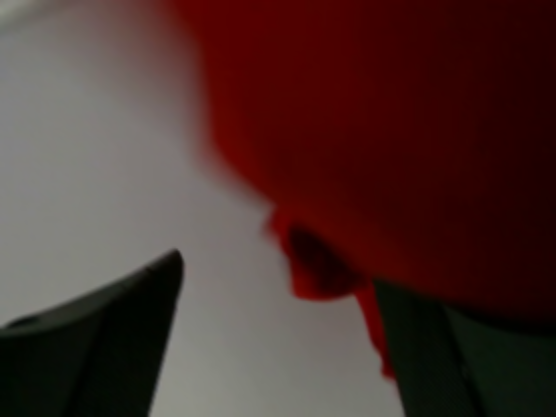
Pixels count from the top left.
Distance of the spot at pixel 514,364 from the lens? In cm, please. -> ~5.9 cm.
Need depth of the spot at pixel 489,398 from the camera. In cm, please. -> ~6.8 cm.
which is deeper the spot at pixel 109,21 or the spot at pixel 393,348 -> The spot at pixel 109,21.
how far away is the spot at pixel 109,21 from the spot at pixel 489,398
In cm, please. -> ~28.1 cm.
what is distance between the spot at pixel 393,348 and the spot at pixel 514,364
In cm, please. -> ~6.7 cm.
